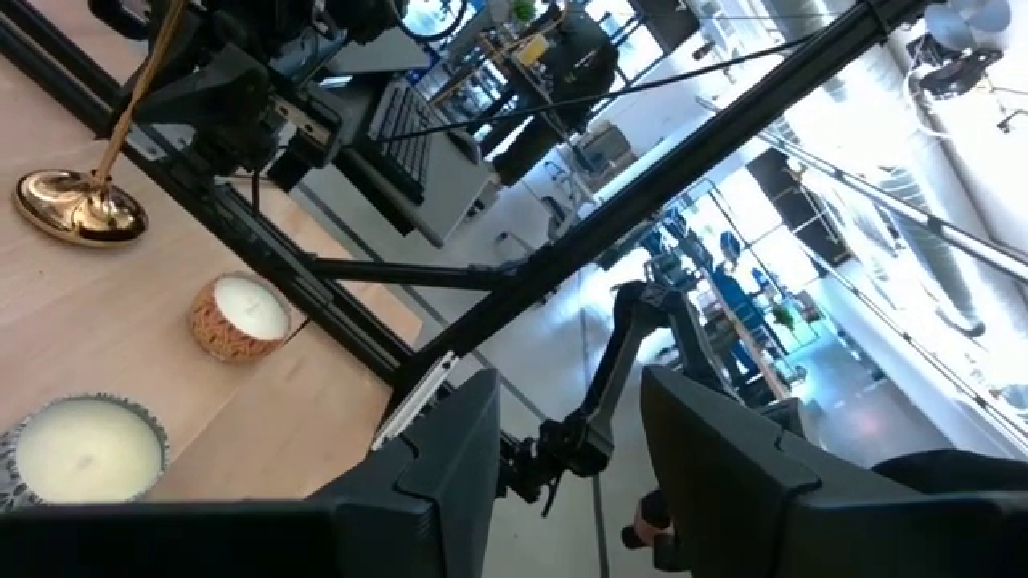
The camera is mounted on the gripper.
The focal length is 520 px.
Which way does the round white candle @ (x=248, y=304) travel if it's shoved inward, toward the photo's middle, right or left?
right
Which way, left or right, is the wrong direction to pan the camera to centre the round white candle?
right
